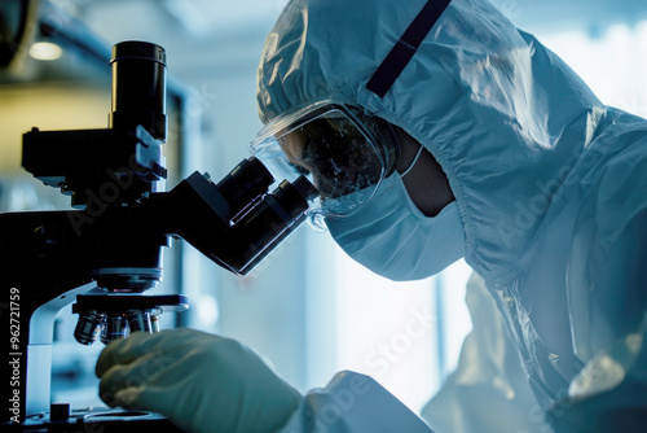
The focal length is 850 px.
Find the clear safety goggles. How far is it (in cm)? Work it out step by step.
Pixel: (329, 154)
Opposite edges: (255, 139), (394, 167)
Span in the image = √((394 - 255)² + (167 - 139)²) = 142 px
Physical span ≈ 11.6 cm
Depth = focal length × physical span / span in the image = 850 × 11.6 / 142 = 69.4 cm
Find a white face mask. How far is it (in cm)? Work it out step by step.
Pixel: (400, 235)
Opposite edges: (326, 222), (463, 245)
Span in the image = √((463 - 326)² + (245 - 222)²) = 139 px
Physical span ≈ 12.4 cm
Depth = focal length × physical span / span in the image = 850 × 12.4 / 139 = 75.8 cm
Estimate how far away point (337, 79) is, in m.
0.68
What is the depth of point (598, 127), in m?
0.70
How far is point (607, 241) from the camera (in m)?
0.60
